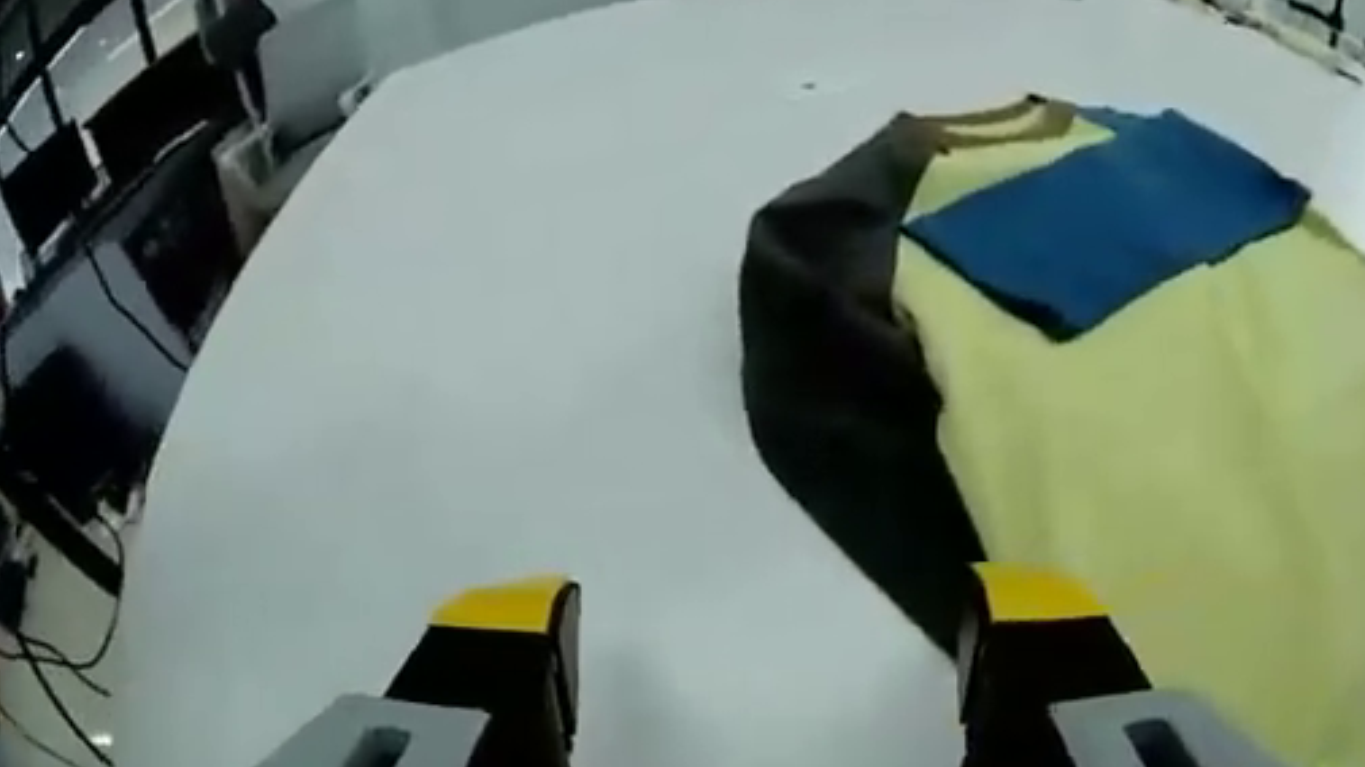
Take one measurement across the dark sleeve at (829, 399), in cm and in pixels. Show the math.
Actual size ≈ 6.1 cm
Endpoints: (746, 411), (933, 386)
Size in pixels = √((933 − 746)² + (411 − 386)²) = 189 px
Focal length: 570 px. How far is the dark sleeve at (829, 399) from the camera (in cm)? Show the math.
Depth = focal length × actual size / size in pixels = 570 × 6.1 / 189 = 18.4 cm
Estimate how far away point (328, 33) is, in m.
1.339
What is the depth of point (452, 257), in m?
0.284
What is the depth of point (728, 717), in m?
0.119
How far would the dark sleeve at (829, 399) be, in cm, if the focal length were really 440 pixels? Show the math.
Depth = focal length × actual size / size in pixels = 440 × 6.1 / 189 = 14.2 cm
